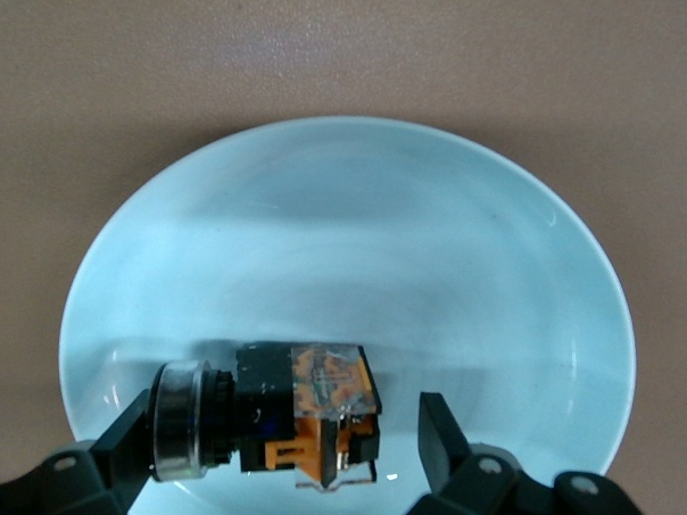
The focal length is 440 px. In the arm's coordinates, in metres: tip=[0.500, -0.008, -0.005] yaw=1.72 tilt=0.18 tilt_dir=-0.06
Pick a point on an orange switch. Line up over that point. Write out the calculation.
Orange switch: pixel (301, 416)
Spot straight below the gripper: (296, 404)
Offset right in the image ≈ 0.005 m
Offset up in the image ≈ 0.018 m, ignoring height (the point only appears below the landing spot because of the viewpoint)
Image right, in the arm's axes = (cos(yaw), sin(yaw)) = (cos(1.72), sin(1.72)) = (-0.149, 0.989)
Image up, in the arm's axes = (-sin(yaw), cos(yaw)) = (-0.989, -0.149)
Move = offset right × image right + offset up × image up = 0.005 × (-0.149, 0.989) + 0.018 × (-0.989, -0.149) = (-0.019, 0.002) m
Goal = tip + move = (0.500, -0.008) + (-0.019, 0.002) = (0.481, -0.006) m
Distance to move = √((-0.019)² + 0.002²) = 0.019 m
Already lined up (within 0.02 m)? 0.019 < 0.02, so yes
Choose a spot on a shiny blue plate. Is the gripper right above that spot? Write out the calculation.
Shiny blue plate: pixel (391, 243)
Spot straight below the gripper: (296, 404)
Offset right in the image ≈ 0.033 m
Offset up in the image ≈ 0.063 m
Image right, in the arm's axes = (cos(yaw), sin(yaw)) = (cos(1.72), sin(1.72)) = (-0.149, 0.989)
Image up, in the arm's axes = (-sin(yaw), cos(yaw)) = (-0.989, -0.149)
Move = offset right × image right + offset up × image up = 0.033 × (-0.149, 0.989) + 0.063 × (-0.989, -0.149) = (-0.067, 0.023) m
Goal = tip + move = (0.500, -0.008) + (-0.067, 0.023) = (0.433, 0.015) m
Distance to move = √((-0.067)² + 0.023²) = 0.071 m
Lined up (within 0.02 m)? 0.071 ≥ 0.02, so no
